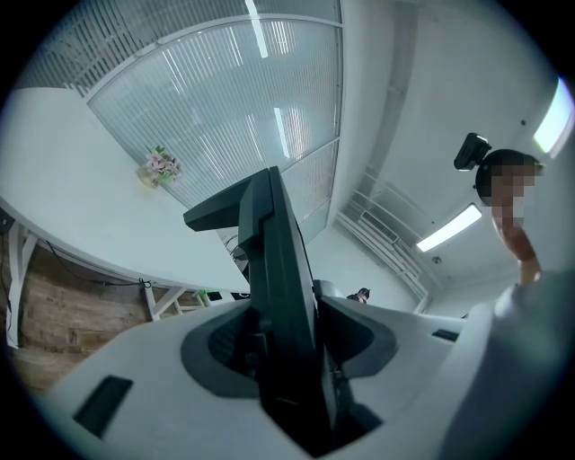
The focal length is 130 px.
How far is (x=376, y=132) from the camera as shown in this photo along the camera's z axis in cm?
165.1

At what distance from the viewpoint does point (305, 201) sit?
1.73 meters

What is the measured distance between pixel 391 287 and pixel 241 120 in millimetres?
4010

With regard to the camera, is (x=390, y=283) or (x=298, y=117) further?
(x=390, y=283)

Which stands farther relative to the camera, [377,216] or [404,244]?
[377,216]

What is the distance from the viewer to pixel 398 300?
2.56 m

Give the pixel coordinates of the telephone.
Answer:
(279, 297)

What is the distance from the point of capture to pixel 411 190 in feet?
6.04

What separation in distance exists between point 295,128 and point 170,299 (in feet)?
4.83

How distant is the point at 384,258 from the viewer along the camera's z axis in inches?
104.20

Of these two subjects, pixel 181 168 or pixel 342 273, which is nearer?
pixel 181 168

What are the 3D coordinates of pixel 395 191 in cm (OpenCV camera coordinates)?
(202.4, -74.8, 210.9)

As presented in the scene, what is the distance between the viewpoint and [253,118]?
2.150ft

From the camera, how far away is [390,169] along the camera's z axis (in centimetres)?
187.2

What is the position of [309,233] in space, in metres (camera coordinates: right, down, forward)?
(0.432, 0.034, 2.709)

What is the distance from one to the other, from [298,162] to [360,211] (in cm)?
254.9

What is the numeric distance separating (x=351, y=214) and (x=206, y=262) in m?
3.38

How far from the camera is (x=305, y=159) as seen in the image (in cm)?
118.5
